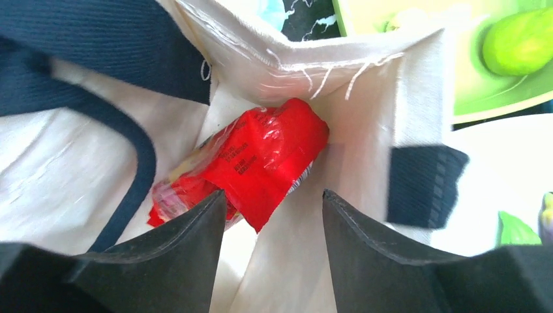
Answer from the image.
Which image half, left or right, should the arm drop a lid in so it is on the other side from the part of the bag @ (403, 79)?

left

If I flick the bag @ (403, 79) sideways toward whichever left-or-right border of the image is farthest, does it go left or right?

left

